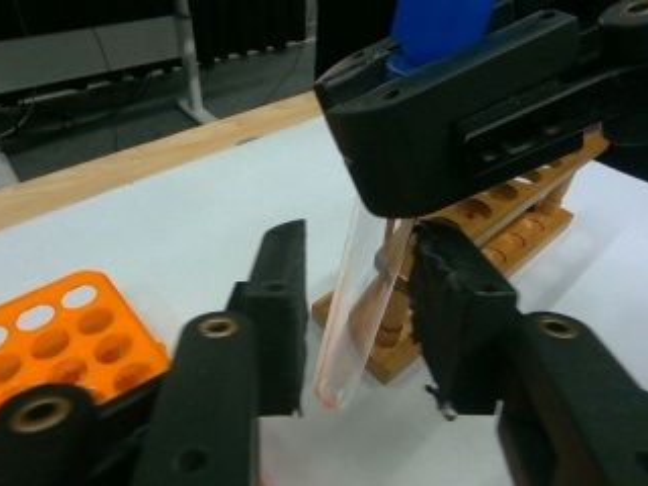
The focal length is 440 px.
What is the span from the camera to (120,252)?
0.333 metres

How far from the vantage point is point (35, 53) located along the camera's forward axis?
1.404m

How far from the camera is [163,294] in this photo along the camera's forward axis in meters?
0.305

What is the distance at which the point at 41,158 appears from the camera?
1.580m

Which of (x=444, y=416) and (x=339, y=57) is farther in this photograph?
(x=339, y=57)

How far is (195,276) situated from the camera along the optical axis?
0.318 meters

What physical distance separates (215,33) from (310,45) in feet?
2.152

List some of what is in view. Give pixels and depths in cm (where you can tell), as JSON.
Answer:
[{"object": "wooden rack", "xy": [509, 217], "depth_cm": 25.7}, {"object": "clear test tube", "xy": [351, 304]}, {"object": "orange rack", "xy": [13, 343], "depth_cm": 21.4}]

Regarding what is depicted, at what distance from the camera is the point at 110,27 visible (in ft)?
4.934

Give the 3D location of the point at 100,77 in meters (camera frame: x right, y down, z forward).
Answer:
(-1.021, -0.753, 1.987)

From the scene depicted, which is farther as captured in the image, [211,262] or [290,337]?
[211,262]

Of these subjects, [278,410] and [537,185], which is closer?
[278,410]

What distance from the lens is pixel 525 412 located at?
0.229 ft

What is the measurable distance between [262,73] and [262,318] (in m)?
2.406

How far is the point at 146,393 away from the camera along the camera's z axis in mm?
68

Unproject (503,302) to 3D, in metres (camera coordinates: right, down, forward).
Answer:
(0.030, 0.010, 0.074)

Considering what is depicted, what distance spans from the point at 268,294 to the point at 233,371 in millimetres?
18

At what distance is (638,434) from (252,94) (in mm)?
2208
